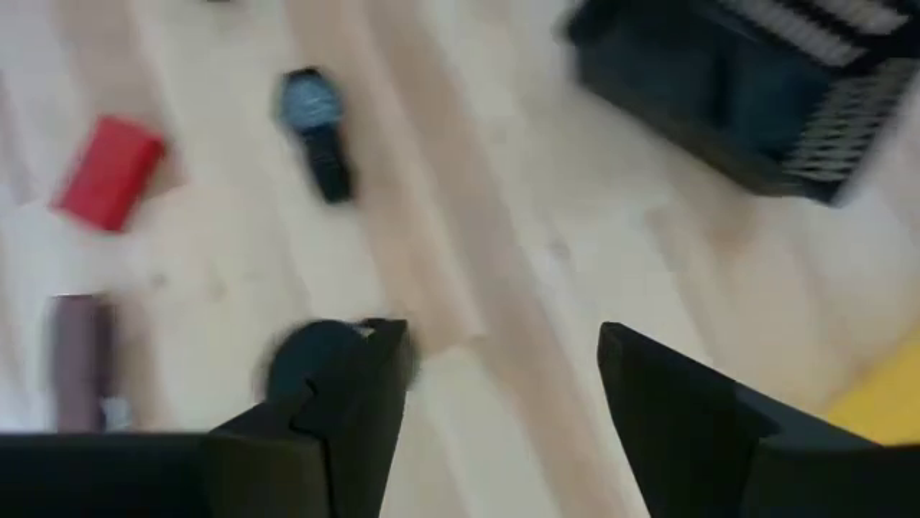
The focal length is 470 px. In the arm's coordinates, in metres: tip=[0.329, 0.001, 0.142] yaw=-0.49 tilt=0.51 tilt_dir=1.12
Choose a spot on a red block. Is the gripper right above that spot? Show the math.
Red block: at (125, 150)
Where the gripper would land: (485, 335)
Error right in the picture: about -0.204 m
Error up in the picture: about 0.103 m
Picture right, in the arm's axes = (cos(yaw), sin(yaw)) = (cos(-0.49), sin(-0.49)) = (0.882, -0.471)
Picture up, in the arm's axes = (-sin(yaw), cos(yaw)) = (0.471, 0.882)
Move = error right * picture right + error up * picture up = -0.204 * (0.882, -0.471) + 0.103 * (0.471, 0.882) = (-0.131, 0.187) m
Goal = tip + move = (0.329, 0.001) + (-0.131, 0.187) = (0.198, 0.188) m
Distance to move = sqrt((-0.131)^2 + 0.187^2) = 0.228 m
Lined up (within 0.02 m)? 0.228 >= 0.02, so no
